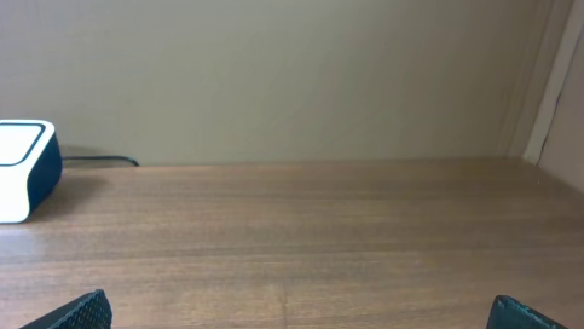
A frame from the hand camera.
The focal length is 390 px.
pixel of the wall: <277, 51>
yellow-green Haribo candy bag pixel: no yellow-green Haribo candy bag in this image
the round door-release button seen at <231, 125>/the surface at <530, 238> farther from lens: not in this picture
